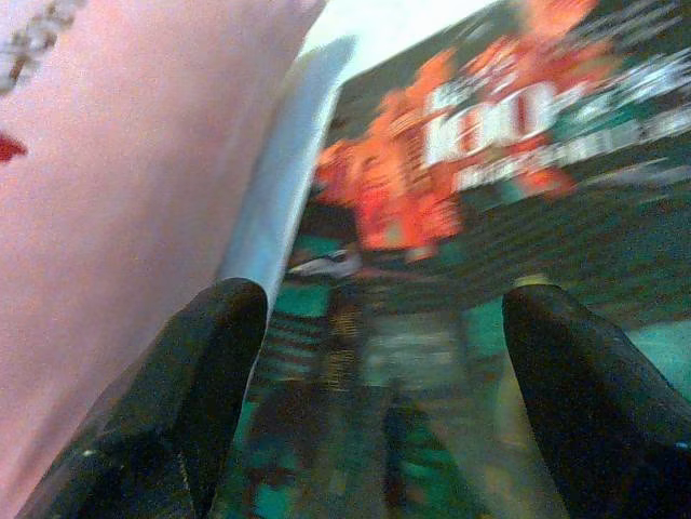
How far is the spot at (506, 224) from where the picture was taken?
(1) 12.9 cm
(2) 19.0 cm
(1)
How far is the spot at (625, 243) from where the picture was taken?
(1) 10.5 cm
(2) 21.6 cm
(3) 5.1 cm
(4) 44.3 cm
(1)
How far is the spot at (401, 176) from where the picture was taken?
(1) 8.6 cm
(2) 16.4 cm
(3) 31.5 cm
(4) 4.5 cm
(2)
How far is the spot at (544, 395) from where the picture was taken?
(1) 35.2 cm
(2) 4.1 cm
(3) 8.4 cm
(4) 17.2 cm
(3)
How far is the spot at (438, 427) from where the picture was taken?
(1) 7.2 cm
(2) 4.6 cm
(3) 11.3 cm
(3)
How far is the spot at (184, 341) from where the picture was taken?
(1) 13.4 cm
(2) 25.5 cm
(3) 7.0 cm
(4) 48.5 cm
(3)
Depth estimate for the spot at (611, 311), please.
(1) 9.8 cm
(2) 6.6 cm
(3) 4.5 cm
(1)
